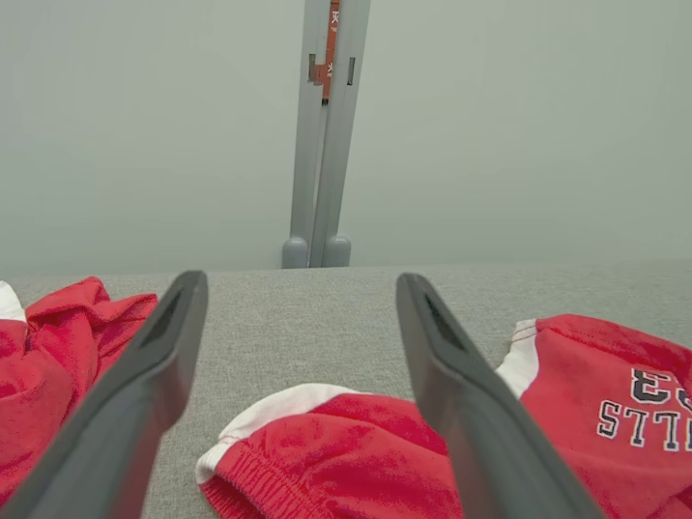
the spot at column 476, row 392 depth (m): 0.08
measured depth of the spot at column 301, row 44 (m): 0.58
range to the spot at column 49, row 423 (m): 0.18
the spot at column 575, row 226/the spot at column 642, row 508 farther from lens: spot at column 575, row 226
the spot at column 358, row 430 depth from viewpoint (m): 0.20
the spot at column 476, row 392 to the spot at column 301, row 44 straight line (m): 0.58
